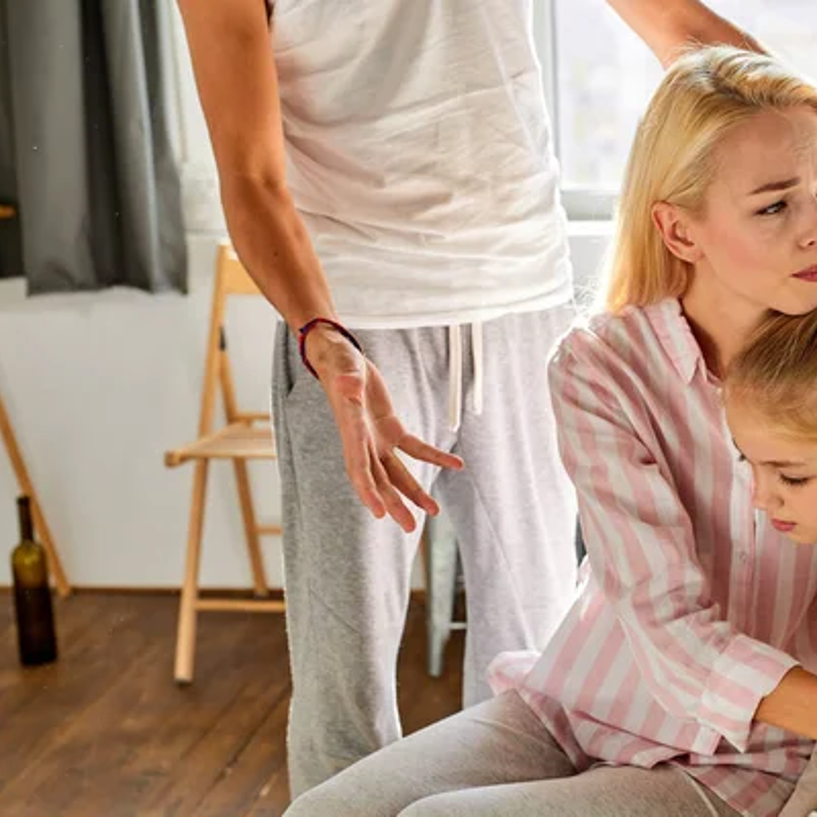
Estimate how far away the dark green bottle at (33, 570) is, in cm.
383.2
